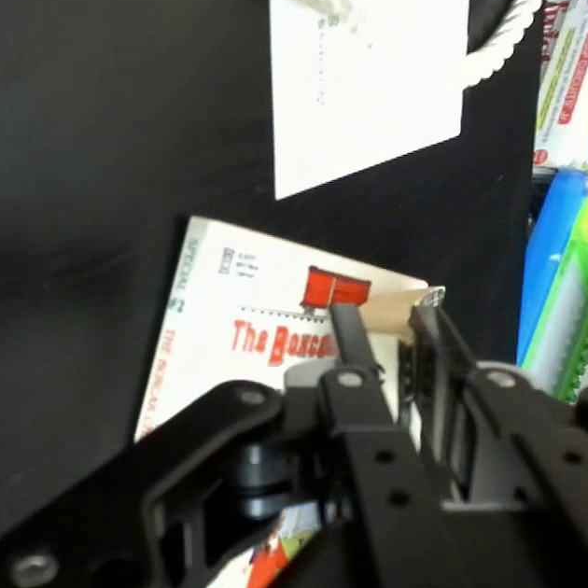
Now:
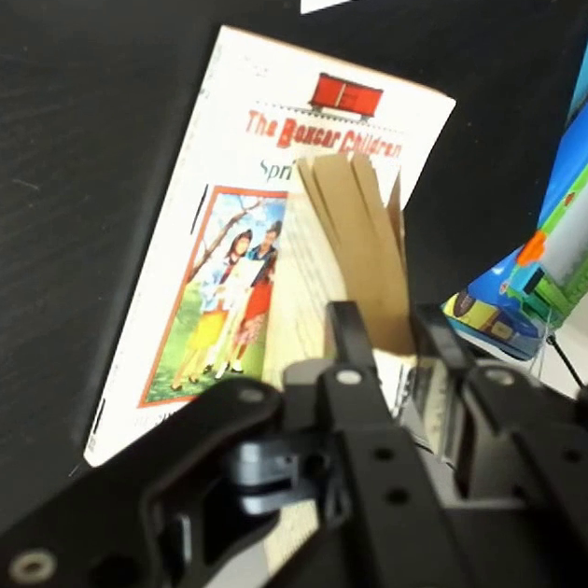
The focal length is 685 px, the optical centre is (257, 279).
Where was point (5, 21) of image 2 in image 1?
out of view
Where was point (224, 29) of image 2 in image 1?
[194, 220]
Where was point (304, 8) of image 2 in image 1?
[279, 194]
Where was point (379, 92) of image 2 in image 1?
[368, 285]
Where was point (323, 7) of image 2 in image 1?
[298, 192]
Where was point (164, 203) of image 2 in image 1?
hidden
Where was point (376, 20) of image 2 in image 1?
[351, 204]
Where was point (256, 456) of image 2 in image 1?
moved
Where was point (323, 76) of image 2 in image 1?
[312, 270]
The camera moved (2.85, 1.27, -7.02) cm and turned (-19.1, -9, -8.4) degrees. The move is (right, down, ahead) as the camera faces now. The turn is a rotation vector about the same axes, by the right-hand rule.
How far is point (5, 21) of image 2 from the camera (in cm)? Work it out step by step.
In image 1: out of view, so can't triangulate
Estimated depth ≈ 18.7 cm
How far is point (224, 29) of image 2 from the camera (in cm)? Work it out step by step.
In image 1: (194, 220)
Lens distortion: small
Without the rotation = (194, 220) rotated by (19.1, 9, 8.4) degrees = (330, -27)
Shift in x = 330 - 224 = 106 px
Pixels from centre = 330 - 257 = 73 px
Depth = (focal length * move right - pixels from centre * move ahead) / shift = (685 * 2.85 - 73 * (-7.02)) / 106 = (1952.25 - (-512.46)) / 106 = 2464.71 / 106 = 23.3 cm
